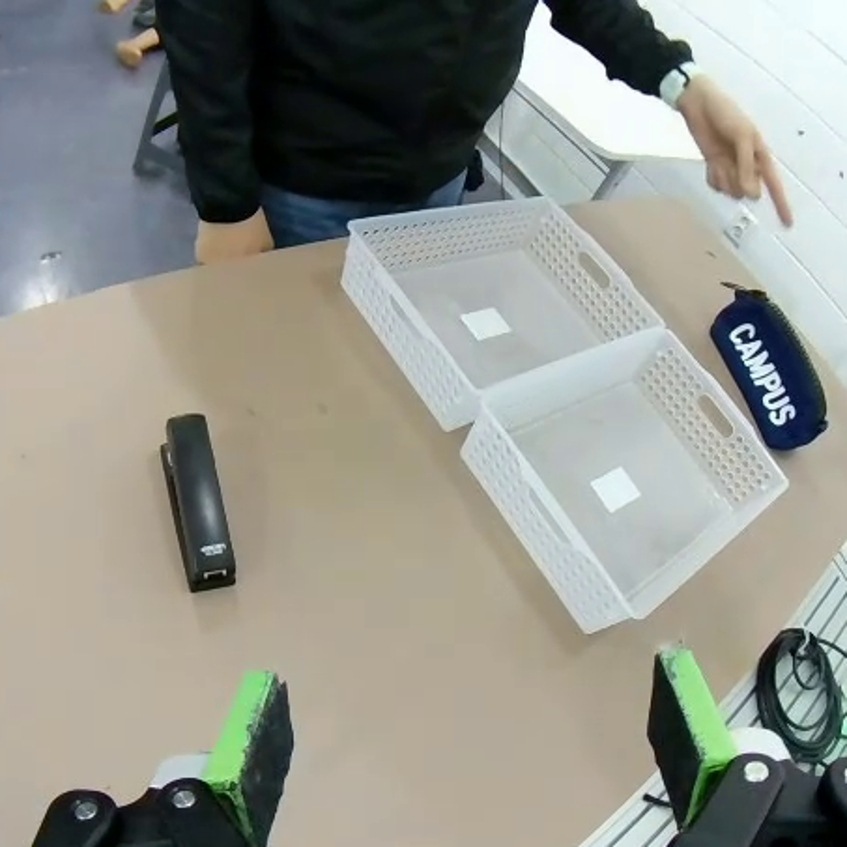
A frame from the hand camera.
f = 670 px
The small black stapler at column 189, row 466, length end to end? 11.8 cm
